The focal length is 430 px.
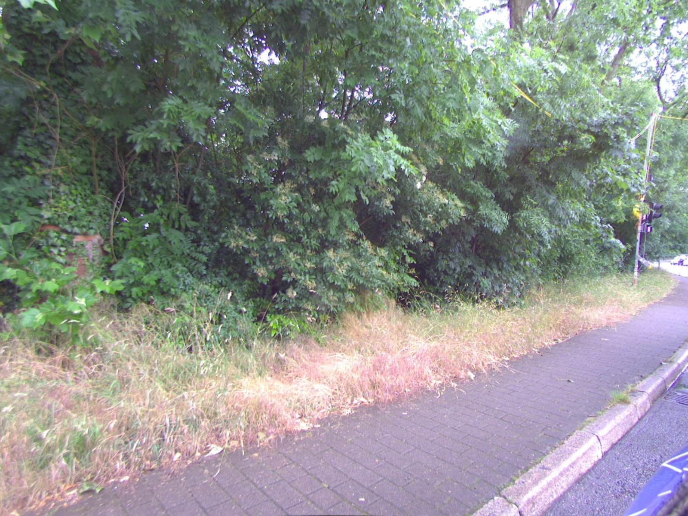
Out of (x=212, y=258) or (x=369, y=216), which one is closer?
(x=212, y=258)

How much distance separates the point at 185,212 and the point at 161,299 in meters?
0.98

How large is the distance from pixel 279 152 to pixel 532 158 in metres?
6.51

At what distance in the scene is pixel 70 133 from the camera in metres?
3.87

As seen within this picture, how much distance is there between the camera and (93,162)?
392 centimetres

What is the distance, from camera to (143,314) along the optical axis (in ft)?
13.9

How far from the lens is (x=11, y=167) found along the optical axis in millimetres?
3675

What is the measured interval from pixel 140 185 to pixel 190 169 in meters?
0.49

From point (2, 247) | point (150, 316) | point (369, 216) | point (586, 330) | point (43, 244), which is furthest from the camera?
point (586, 330)

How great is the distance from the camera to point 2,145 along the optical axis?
379 centimetres

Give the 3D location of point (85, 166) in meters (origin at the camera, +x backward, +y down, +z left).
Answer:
(-3.92, -0.82, 2.42)

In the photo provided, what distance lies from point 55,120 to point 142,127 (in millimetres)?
994

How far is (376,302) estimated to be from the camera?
6480 millimetres

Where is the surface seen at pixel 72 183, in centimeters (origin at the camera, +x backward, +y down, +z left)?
(-392, -67, 253)

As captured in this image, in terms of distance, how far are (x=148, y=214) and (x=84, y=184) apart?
2.02 ft

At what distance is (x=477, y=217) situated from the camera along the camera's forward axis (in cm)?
692

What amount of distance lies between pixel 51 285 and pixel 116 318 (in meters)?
0.93

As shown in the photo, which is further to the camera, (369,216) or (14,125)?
(369,216)

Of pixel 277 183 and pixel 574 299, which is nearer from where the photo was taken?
pixel 277 183

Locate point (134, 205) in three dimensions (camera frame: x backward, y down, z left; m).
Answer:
(-4.71, -0.57, 2.34)

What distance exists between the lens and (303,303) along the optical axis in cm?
494

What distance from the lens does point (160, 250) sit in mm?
4293

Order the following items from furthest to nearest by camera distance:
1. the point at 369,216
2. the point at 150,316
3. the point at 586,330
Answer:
the point at 586,330
the point at 369,216
the point at 150,316
